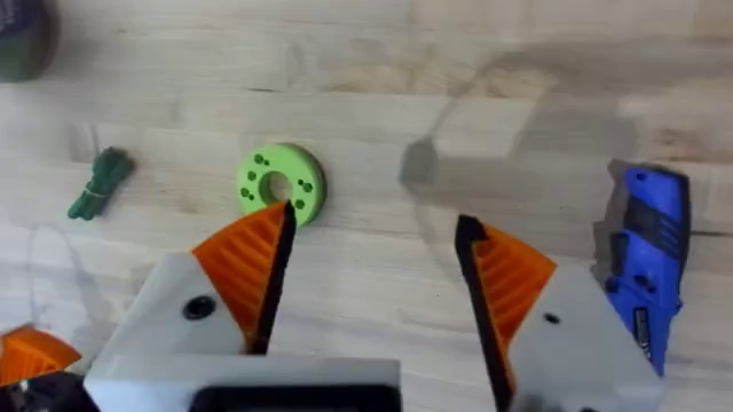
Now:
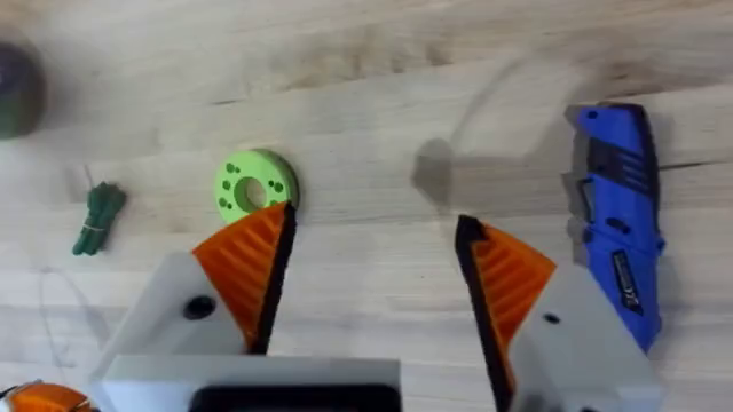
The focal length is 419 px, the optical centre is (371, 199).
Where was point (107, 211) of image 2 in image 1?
[111, 178]
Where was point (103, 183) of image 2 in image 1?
[111, 149]
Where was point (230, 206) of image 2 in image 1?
[252, 197]
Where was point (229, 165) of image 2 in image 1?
[258, 156]
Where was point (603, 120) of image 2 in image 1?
[649, 183]
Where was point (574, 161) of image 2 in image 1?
[608, 212]
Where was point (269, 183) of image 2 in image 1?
[299, 182]
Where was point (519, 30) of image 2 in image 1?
[581, 77]
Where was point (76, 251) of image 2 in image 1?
[72, 214]
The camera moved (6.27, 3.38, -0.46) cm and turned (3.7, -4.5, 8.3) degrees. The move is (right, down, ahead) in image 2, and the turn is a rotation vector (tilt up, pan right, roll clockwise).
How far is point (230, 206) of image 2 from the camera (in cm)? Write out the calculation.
In image 1: (252, 197)
Lens distortion: small
Corrected for the turn = (252, 197) rotated by (-3.7, 4.5, -8.3) degrees = (289, 238)
Disparity in x = 289 - 230 = 59 px
Pixels from centre = 289 - 371 = -82 px
Depth = (focal length * move right - pixels from centre * move ahead) / disparity = (419 * 6.27 - (-82) * (-0.46)) / 59 = (2627.13 - 37.72) / 59 = 2589.41 / 59 = 43.9 cm
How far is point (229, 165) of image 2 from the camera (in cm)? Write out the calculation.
In image 1: (258, 156)
Lens distortion: small
Corrected for the turn = (258, 156) rotated by (-3.7, 4.5, -8.3) degrees = (290, 198)
Disparity in x = 290 - 229 = 61 px
Pixels from centre = 290 - 371 = -81 px
Depth = (focal length * move right - pixels from centre * move ahead) / disparity = (419 * 6.27 - (-81) * (-0.46)) / 61 = (2627.13 - 37.26) / 61 = 2589.87 / 61 = 42.5 cm
